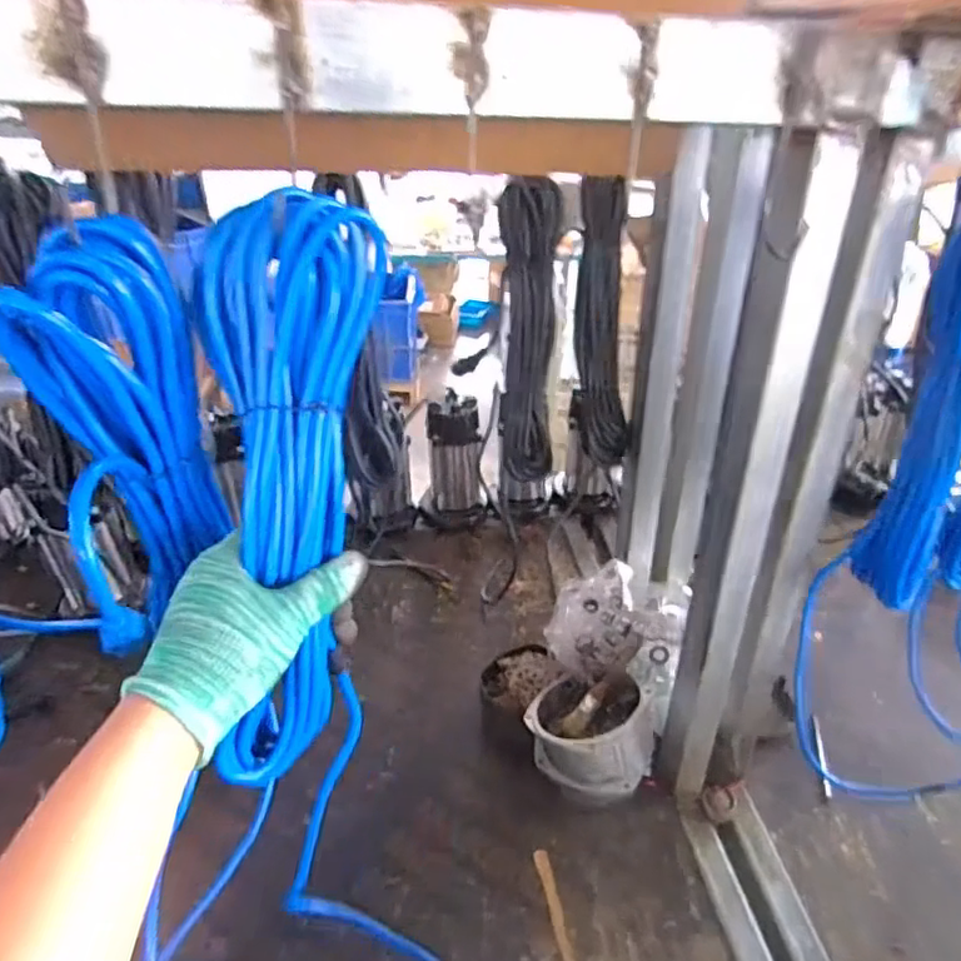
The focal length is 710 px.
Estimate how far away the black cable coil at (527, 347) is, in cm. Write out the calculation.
Opposite edges: (531, 176), (531, 482)
True size ≈ 34.4 cm
Size in the image = 482 − 176 = 306 px
Distance = focal length × true size ÷ size in the image = 710 × 34.4 ÷ 306 = 79.8 cm
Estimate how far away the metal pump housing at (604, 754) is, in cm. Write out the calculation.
Opposite edges: (523, 722), (653, 722)
True size ≈ 15.5 cm
Size in the image = 653 − 523 = 130 px
Distance = focal length × true size ÷ size in the image = 710 × 15.5 ÷ 130 = 84.7 cm
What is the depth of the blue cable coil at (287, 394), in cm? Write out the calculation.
Opposite edges: (302, 191), (227, 781)
True size ≈ 35.3 cm
Size in the image = √((302 − 227)² + (781 − 191)²) = 595 px
Distance = focal length × true size ÷ size in the image = 710 × 35.3 ÷ 595 = 42.1 cm
